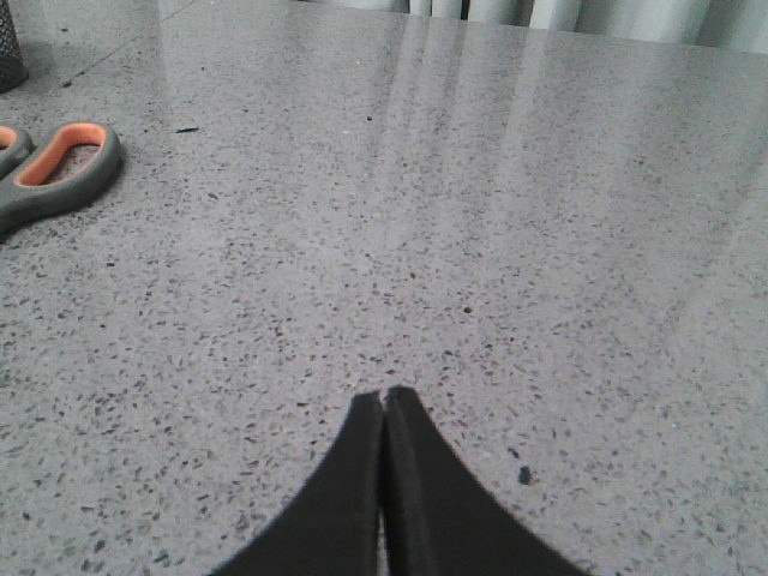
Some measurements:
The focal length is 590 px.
planar fingertip move to the scissors seen at (30, 198): 0.140 metres left and 0.017 metres up.
the scissors seen at (30, 198) distance along gripper axis: 0.133 metres.
